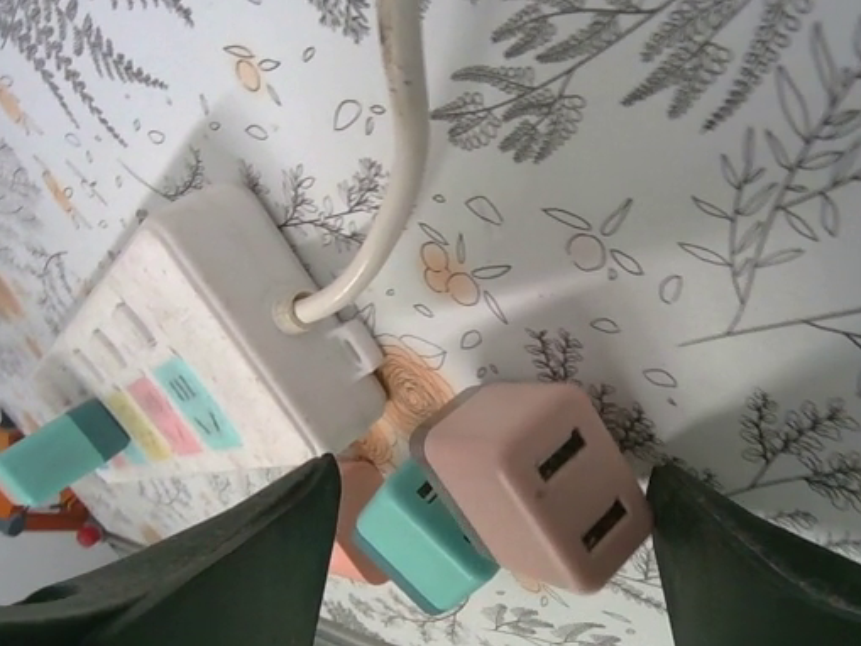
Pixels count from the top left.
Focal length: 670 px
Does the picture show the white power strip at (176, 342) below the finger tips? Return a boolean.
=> False
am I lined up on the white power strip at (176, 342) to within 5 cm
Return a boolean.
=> False
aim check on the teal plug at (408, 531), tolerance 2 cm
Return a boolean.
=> False
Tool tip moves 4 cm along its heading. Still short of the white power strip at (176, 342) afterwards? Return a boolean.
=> True
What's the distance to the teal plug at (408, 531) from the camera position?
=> 18.5 cm
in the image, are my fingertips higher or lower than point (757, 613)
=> Higher
